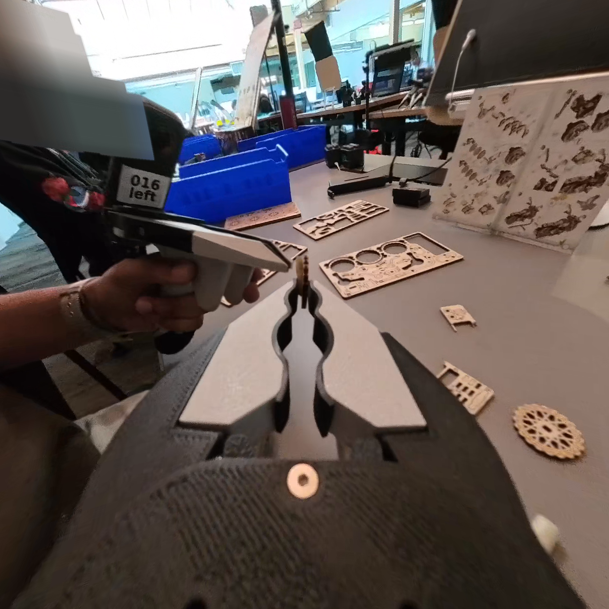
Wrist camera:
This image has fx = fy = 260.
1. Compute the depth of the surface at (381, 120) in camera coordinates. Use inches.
82.0 in
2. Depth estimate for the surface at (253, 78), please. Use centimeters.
113.4 cm
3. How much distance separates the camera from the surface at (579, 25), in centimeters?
27.2 cm
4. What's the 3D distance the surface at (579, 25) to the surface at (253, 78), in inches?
48.5 in
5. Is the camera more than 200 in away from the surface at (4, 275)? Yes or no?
no
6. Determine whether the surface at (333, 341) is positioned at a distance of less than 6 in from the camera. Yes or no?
yes
